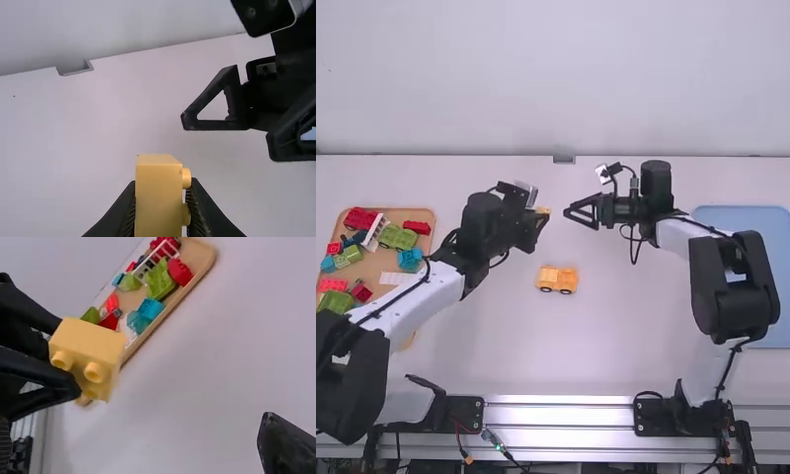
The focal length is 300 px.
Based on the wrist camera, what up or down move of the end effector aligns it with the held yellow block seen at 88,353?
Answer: up by 0.003 metres
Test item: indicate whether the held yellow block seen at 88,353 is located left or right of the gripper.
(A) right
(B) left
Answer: B
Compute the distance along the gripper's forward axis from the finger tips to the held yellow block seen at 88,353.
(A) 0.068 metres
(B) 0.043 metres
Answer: B
